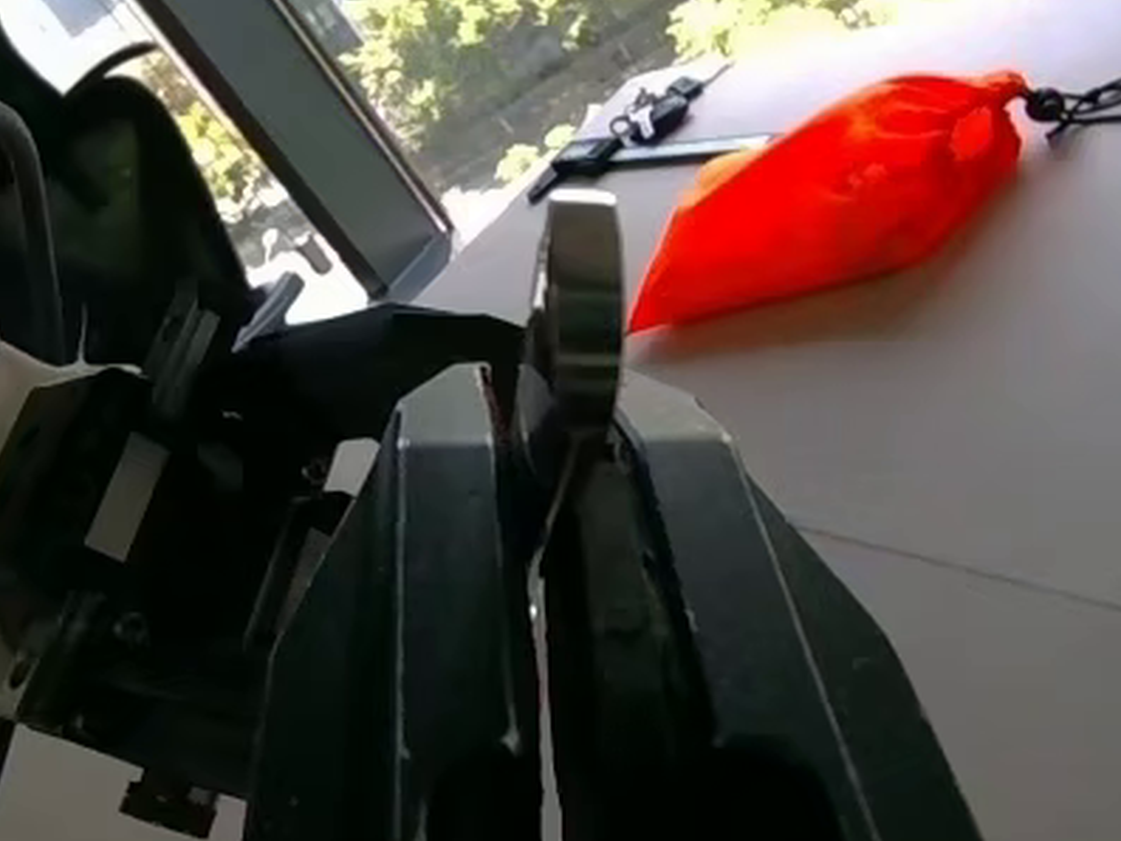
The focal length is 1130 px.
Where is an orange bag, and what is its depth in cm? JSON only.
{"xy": [834, 198], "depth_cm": 51.2}
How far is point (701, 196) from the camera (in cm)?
58.0
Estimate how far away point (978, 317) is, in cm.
46.1
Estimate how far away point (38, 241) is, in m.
0.203
